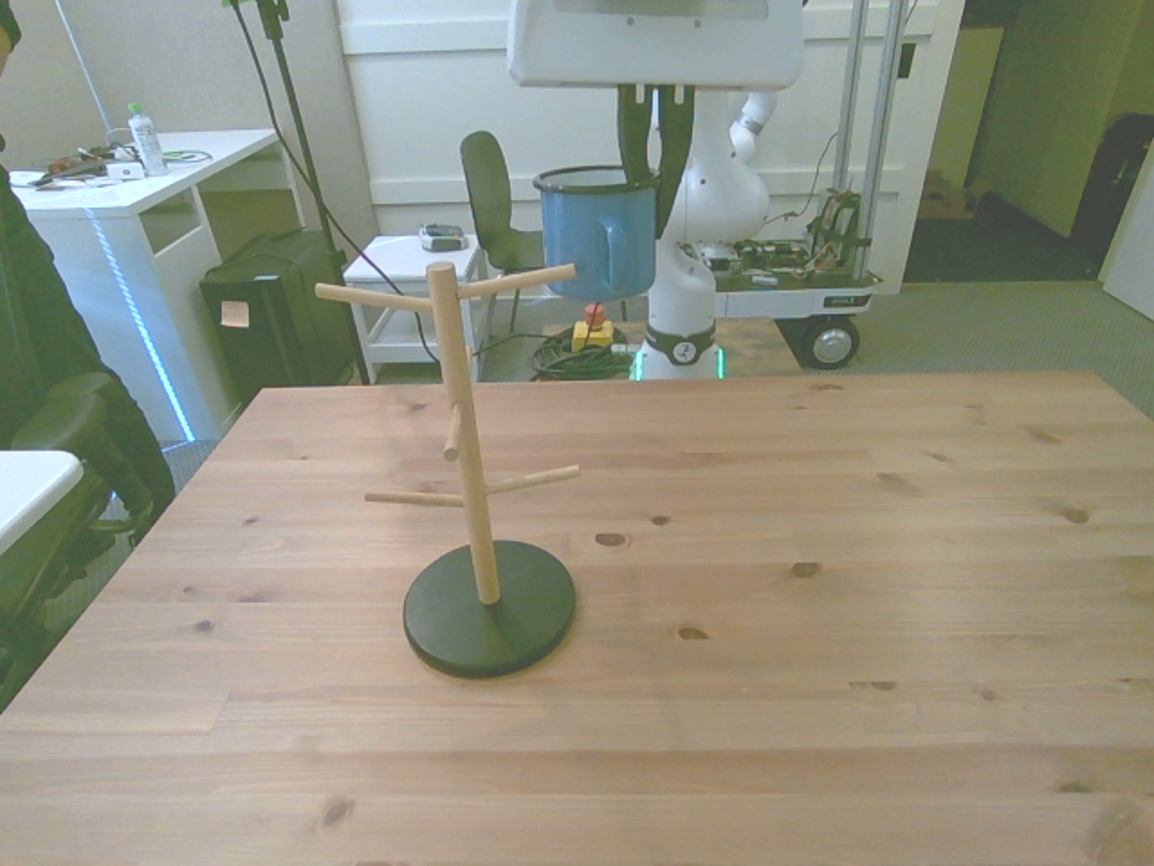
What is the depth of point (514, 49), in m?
0.45
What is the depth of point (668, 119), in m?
0.48
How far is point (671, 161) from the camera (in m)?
0.49
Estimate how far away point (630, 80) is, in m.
0.47
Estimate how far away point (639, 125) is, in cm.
48.2
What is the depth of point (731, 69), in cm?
47.3
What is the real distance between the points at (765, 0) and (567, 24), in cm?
13.3
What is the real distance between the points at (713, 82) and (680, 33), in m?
0.04
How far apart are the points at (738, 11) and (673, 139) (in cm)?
8.7
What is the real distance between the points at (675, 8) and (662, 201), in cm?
11.9
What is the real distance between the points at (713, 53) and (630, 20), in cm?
5.9
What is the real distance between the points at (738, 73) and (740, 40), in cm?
1.9
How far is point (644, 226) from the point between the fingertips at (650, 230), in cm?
1.4
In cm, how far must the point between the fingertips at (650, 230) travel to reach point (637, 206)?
2.0
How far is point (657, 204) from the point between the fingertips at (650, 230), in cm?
2.1
